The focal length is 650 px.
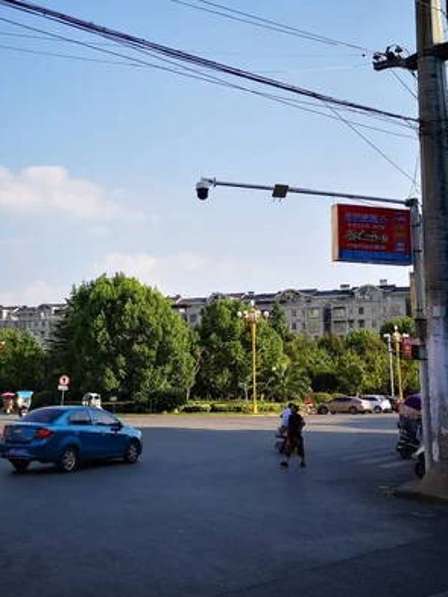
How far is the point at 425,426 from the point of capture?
13.3 metres

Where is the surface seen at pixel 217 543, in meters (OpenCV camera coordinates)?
(-0.09, 3.00, 8.41)

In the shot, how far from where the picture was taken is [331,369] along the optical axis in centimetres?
8043

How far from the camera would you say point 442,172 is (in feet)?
43.4

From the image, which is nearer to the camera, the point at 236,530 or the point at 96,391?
the point at 236,530

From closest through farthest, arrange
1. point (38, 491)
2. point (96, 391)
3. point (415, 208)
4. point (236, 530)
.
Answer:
point (236, 530) → point (38, 491) → point (415, 208) → point (96, 391)

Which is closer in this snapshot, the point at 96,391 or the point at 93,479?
the point at 93,479

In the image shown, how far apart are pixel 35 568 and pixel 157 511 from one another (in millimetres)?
3659

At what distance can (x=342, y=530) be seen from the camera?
9329 mm

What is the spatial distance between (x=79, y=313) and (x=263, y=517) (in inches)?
1826

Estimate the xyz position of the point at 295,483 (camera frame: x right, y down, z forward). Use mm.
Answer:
(1460, 3822, 14161)

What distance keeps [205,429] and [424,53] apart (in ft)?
74.9

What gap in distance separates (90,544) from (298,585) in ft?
9.51

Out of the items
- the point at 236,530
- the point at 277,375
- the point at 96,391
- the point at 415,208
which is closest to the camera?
the point at 236,530

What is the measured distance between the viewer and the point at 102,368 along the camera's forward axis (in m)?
51.0

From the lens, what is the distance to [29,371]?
69564 millimetres

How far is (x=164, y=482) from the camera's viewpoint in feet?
46.1

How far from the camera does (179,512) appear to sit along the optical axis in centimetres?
1050

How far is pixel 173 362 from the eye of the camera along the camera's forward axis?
52.6m

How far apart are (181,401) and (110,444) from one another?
35.3 m

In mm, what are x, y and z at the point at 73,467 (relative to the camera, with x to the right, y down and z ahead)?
(-3647, 4052, 16043)

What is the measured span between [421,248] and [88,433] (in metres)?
9.10

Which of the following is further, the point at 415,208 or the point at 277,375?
the point at 277,375
